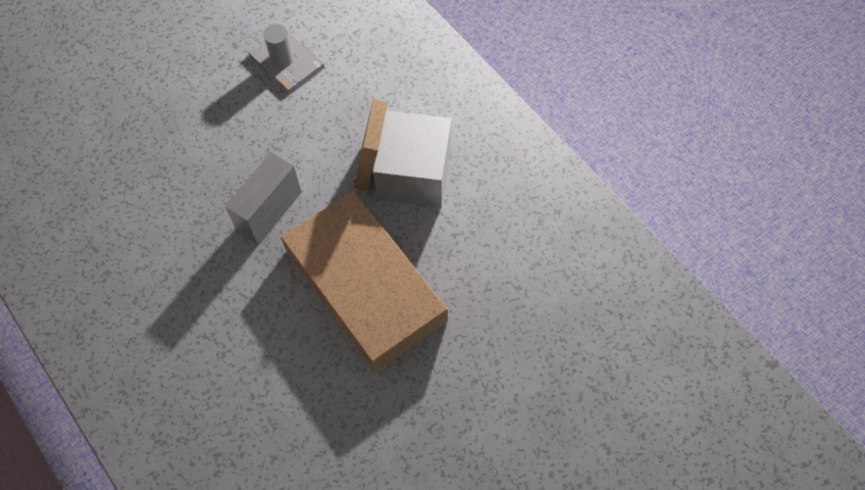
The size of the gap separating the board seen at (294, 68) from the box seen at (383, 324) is 6.3 inches.
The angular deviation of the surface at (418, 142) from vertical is 90°.
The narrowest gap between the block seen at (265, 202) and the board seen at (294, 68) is 4.2 inches.
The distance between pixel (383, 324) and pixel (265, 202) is 6.6 inches.
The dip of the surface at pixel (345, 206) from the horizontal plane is 0°.
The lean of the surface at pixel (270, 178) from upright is 90°.
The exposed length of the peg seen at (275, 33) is 1.7 inches.
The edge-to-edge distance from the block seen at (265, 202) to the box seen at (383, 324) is 1.1 inches.
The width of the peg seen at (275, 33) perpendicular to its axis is 1.0 inches.
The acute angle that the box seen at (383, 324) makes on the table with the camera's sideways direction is 54°.
